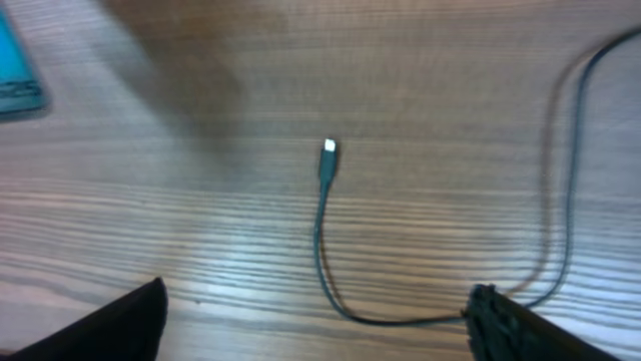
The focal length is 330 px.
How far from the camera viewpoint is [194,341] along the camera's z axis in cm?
33.5

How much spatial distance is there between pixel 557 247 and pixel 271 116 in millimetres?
234

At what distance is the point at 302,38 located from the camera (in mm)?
230

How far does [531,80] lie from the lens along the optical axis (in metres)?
0.21

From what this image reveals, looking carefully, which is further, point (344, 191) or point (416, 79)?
point (344, 191)

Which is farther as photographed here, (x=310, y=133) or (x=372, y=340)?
(x=372, y=340)

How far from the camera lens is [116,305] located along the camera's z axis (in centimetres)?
7.5

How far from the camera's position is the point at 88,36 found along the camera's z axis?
0.853 feet

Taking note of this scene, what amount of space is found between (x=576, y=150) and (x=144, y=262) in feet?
1.22

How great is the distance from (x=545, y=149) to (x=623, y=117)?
0.05 m

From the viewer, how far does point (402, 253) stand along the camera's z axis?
0.859 ft

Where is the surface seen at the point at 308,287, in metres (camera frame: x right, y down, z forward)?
(-0.007, 0.095, 0.288)

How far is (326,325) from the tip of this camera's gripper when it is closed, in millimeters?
225

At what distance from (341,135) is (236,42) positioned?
0.10 meters

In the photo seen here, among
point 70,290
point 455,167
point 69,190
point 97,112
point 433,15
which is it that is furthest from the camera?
point 70,290

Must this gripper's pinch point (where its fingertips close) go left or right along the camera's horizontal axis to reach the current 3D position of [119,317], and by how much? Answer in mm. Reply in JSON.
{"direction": "left", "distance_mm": 44}

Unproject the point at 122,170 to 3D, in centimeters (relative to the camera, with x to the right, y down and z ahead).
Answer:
(-17.5, -0.8, 29.1)

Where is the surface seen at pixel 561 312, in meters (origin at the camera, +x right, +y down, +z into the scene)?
(0.190, 0.103, 0.251)

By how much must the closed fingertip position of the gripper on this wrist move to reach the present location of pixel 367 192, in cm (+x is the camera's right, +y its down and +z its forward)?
(3.9, -2.5, 15.8)

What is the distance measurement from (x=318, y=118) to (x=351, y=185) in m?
0.06

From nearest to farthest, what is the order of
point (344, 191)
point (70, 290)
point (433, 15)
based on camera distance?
point (433, 15), point (344, 191), point (70, 290)

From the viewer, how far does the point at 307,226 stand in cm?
27.1

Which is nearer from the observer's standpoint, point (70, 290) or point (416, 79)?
point (416, 79)

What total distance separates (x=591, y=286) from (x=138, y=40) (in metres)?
0.39

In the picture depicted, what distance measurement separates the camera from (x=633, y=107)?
0.668ft

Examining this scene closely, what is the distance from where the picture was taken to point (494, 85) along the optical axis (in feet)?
0.70

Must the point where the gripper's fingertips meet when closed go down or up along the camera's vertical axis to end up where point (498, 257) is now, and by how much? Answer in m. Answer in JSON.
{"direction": "down", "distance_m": 0.025}
